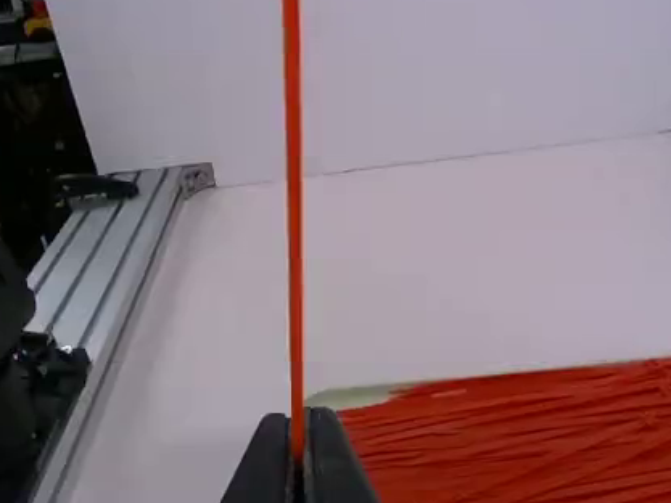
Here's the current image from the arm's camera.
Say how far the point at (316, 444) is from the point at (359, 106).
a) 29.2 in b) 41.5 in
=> a) 29.2 in
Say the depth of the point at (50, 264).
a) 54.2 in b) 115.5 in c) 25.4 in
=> c) 25.4 in
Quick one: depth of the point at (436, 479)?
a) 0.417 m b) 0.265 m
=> a) 0.417 m
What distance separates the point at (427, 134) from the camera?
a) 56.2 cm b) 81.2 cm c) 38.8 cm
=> b) 81.2 cm
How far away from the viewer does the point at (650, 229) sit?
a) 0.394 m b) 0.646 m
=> b) 0.646 m
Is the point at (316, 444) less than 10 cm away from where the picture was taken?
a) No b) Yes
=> b) Yes
